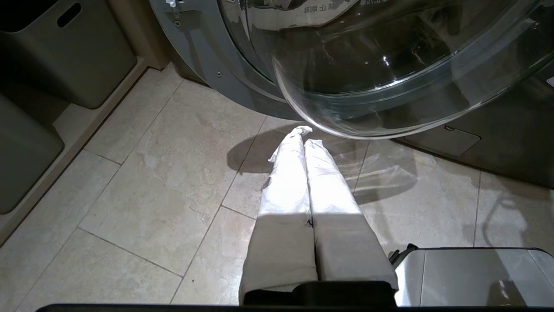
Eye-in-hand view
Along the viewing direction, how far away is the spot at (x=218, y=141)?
~916 millimetres
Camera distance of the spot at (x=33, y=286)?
~736 millimetres
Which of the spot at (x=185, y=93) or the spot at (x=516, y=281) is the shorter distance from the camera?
the spot at (x=516, y=281)
